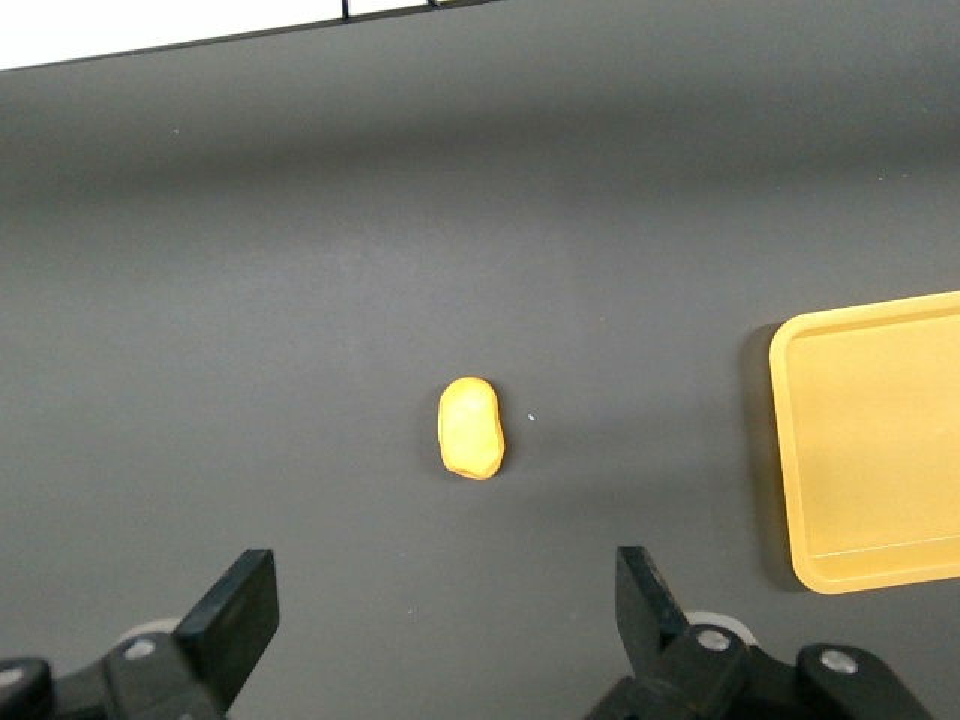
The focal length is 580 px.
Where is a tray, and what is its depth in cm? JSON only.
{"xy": [878, 435], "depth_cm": 55.3}
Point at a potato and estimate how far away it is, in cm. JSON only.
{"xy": [473, 428], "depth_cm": 50.7}
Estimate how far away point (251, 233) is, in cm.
54.8
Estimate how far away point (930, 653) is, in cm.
57.2
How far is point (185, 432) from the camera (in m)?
0.56
